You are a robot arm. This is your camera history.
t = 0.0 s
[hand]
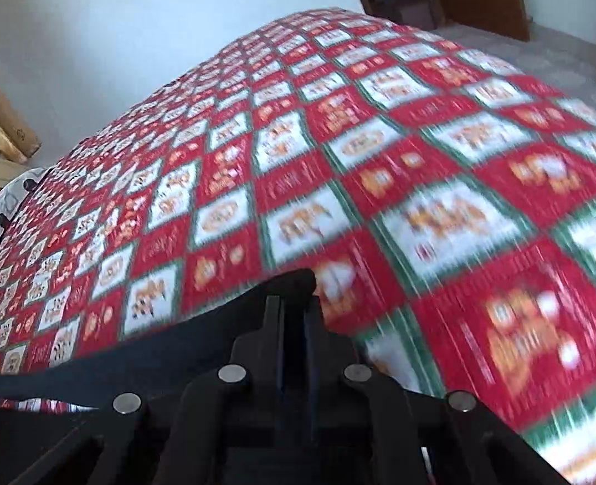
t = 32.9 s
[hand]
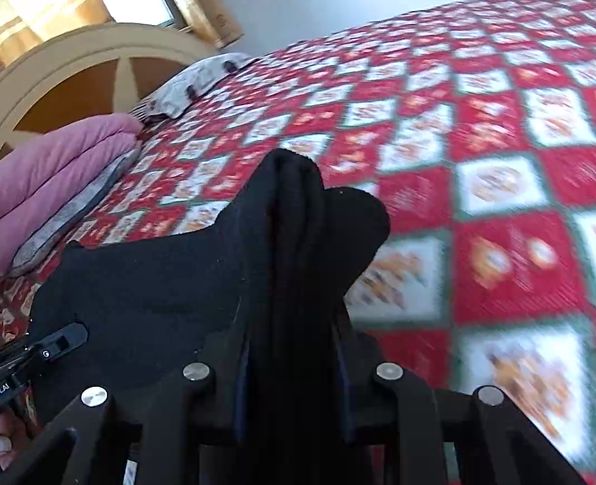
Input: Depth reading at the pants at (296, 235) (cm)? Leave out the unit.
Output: 11.1
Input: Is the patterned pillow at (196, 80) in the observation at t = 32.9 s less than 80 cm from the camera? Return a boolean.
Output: false
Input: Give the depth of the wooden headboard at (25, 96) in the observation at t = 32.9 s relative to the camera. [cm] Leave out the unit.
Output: 82.2
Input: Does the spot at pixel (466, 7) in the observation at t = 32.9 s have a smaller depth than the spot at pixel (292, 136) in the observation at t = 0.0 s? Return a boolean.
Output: false
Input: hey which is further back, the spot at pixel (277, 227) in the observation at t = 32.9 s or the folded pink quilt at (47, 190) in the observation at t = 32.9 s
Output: folded pink quilt at (47, 190) in the observation at t = 32.9 s
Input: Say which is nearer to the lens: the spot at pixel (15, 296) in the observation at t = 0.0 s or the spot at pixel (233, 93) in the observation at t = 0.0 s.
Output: spot at pixel (15, 296) in the observation at t = 0.0 s
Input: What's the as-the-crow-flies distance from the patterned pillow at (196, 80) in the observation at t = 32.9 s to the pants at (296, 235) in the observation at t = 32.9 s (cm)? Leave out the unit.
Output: 124.5
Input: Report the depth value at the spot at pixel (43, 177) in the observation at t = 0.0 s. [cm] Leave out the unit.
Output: 130.5
